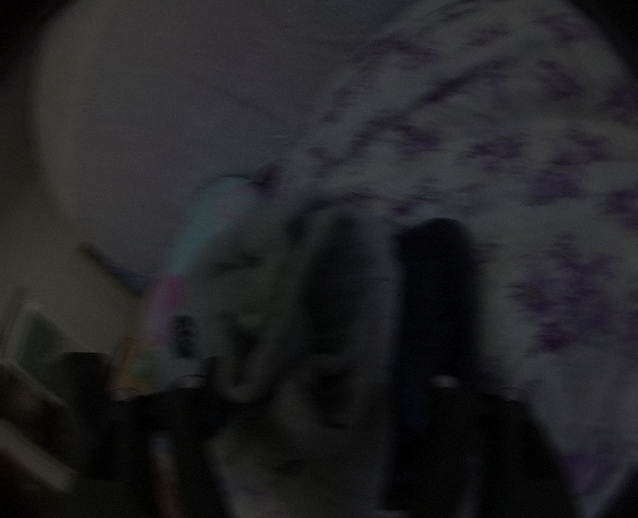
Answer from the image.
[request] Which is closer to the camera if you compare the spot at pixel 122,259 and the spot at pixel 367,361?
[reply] The spot at pixel 367,361
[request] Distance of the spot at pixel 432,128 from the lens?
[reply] Approximately 17.2 centimetres
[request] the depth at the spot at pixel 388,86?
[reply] Approximately 17.9 centimetres
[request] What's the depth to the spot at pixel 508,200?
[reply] Approximately 13.1 centimetres
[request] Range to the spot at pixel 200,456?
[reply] Approximately 4.3 centimetres
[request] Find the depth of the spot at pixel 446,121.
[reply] Approximately 16.0 centimetres
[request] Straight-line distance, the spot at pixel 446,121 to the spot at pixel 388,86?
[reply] Approximately 6.8 centimetres
